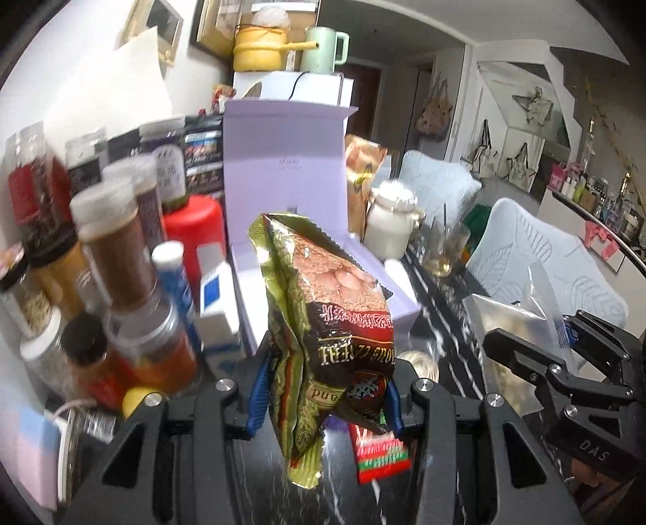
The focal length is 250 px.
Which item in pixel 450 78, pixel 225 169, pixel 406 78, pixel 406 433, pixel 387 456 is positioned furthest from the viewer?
pixel 406 78

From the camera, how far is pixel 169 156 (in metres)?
0.217

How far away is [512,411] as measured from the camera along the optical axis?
5.4cm

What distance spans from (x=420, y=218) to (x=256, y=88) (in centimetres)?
55.3

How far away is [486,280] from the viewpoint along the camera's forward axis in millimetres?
517

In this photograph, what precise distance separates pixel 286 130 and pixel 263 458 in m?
0.466

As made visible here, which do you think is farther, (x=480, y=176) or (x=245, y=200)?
(x=480, y=176)

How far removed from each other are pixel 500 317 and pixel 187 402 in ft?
0.556

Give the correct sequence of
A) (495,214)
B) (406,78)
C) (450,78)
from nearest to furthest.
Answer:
(495,214) < (450,78) < (406,78)

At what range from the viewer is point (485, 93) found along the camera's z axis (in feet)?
4.348

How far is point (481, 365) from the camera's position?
0.308 meters

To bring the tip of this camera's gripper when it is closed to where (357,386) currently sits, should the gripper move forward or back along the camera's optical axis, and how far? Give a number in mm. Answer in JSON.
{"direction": "back", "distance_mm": 52}

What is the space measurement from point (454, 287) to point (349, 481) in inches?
16.55

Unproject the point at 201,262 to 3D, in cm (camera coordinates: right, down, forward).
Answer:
(-14.9, -1.4, 28.2)

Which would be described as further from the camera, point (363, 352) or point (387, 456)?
point (387, 456)

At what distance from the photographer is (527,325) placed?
11.9 centimetres

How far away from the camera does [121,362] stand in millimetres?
179

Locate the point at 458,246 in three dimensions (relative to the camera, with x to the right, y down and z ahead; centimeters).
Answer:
(27.6, -5.4, 44.4)

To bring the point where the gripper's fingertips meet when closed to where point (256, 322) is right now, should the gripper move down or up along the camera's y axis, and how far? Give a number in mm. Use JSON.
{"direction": "down", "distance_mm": 23}

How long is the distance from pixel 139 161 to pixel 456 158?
214.9 centimetres

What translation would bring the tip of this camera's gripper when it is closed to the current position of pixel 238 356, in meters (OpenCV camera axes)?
(-0.087, 0.052, 0.109)

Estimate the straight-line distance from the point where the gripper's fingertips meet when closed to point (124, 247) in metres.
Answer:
0.161

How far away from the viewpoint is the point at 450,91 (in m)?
1.550

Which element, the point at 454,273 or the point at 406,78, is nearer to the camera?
the point at 454,273

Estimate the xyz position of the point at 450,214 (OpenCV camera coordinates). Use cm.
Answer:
(38.2, -17.5, 65.1)

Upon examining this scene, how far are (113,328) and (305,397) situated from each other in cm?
20.7

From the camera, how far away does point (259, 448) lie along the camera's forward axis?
202 mm
